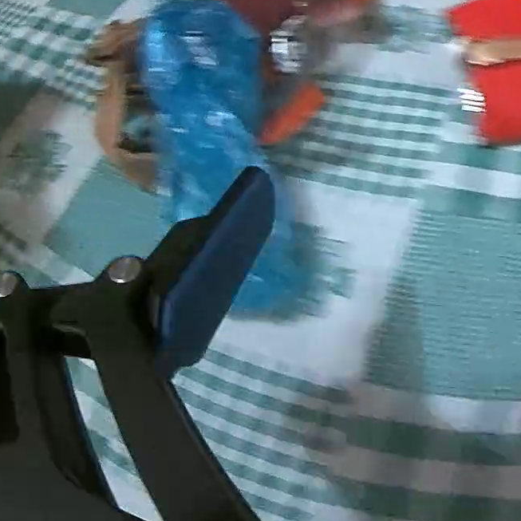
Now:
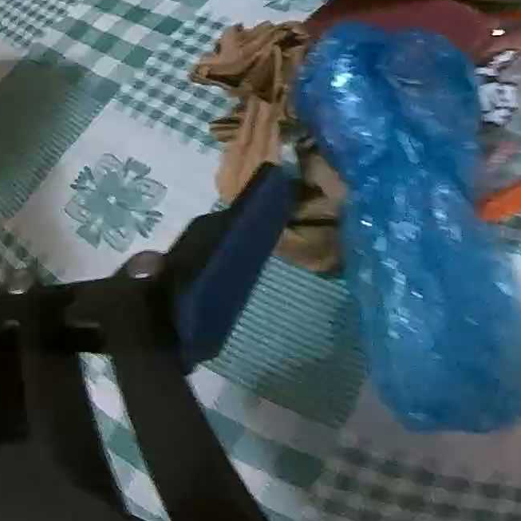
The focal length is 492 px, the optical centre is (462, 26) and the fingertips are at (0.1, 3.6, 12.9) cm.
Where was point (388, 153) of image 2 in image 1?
[180, 89]
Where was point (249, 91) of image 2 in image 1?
[121, 66]
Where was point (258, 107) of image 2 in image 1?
[123, 76]
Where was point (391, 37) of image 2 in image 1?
[187, 7]
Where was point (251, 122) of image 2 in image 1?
[117, 87]
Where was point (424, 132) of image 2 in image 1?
[204, 71]
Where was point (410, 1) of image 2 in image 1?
out of view
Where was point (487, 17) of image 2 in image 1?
out of view
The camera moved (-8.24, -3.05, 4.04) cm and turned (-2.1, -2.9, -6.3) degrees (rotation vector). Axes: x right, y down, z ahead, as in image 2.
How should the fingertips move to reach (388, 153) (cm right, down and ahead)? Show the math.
Match in image 1: (180, 89)
Lens distortion: too large to triangulate
Depth ≈ 13.2 cm
Right of the camera = (x - centre x) × depth / focal length = (388 - 462) × 13.2 / 492 = -2.0 cm
Down from the camera = (y - centre y) × depth / focal length = (153 - 26) × 13.2 / 492 = 3.4 cm
Offset = (right, down, depth) - fingertips = (-2.0, 3.4, 13.2) - (0.1, 3.6, 12.9) = (-2.1, -0.2, 0.3) cm
Between the fingers? maybe
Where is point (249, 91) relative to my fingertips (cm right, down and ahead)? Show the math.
Match in image 1: (121, 66)
Lens distortion: too large to triangulate
Depth ≈ 17.5 cm
Right of the camera ≈ -8.2 cm
Down from the camera ≈ 2.5 cm
Offset = (right, down, depth) - fingertips = (-8.2, 2.5, 17.5) - (0.1, 3.6, 12.9) = (-8.3, -1.1, 4.6) cm
Between the fingers? no
